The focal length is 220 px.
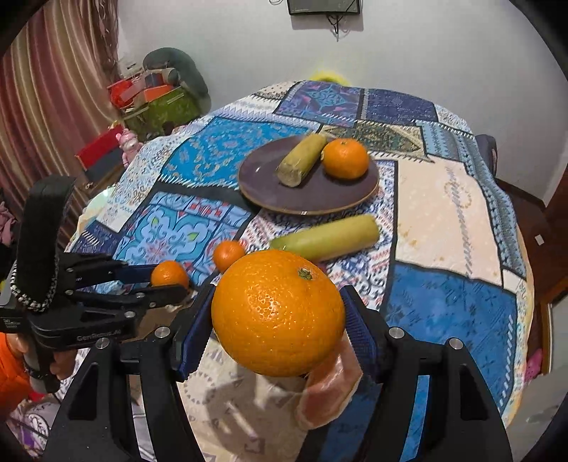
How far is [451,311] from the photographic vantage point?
159 mm

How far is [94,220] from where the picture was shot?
0.341 m

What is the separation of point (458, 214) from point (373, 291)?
0.603 ft

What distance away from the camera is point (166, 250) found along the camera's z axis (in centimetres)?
25.1

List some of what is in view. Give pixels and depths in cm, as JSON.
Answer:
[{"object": "big orange", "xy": [278, 312], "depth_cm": 8.3}, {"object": "plate", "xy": [262, 184], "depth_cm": 29.5}]

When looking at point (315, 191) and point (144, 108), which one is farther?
point (144, 108)

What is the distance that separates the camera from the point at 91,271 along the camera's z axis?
14.8 centimetres

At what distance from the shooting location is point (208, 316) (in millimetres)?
96

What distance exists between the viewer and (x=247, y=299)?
3.48 inches

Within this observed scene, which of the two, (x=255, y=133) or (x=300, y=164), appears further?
(x=255, y=133)

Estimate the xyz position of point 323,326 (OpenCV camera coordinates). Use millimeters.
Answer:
(19, 38, 85)

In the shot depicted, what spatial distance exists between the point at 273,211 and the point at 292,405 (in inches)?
8.47

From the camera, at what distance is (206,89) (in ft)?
4.307

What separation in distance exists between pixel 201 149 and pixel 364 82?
1185 millimetres

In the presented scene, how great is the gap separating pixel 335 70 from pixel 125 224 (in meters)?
1.342

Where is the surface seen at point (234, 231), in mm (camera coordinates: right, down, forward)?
(-49, -5, 252)

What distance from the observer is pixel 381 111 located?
18.08 inches

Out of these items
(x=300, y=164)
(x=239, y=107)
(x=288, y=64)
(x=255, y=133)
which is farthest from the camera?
(x=288, y=64)
